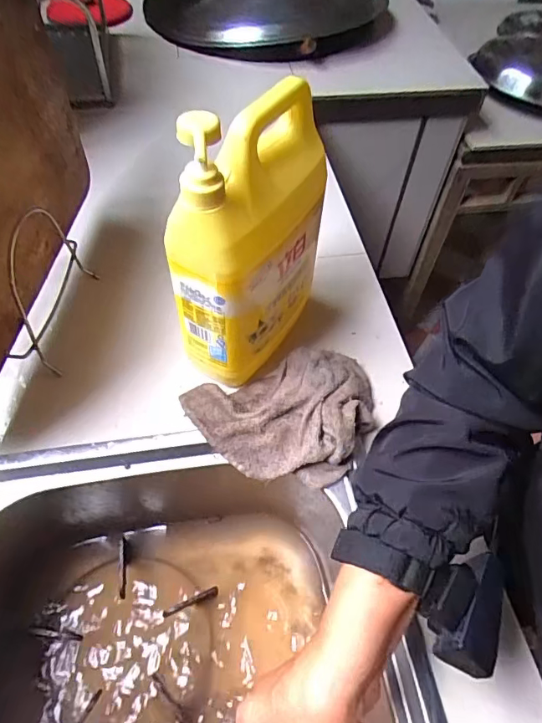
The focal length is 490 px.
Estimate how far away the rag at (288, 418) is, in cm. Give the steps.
Edges: (180, 405), (374, 405)
Physical size ≈ 20.1 cm
Apparent size = 374 - 180 = 194 px
Distance = focal length · physical size / apparent size = 490 · 20.1 / 194 = 50.8 cm
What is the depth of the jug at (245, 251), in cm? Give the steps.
Edges: (270, 88), (237, 386)
Physical size ≈ 28.2 cm
Apparent size = √((270 - 237)² + (386 - 88)²) = 300 px
Distance = focal length · physical size / apparent size = 490 · 28.2 / 300 = 46.1 cm
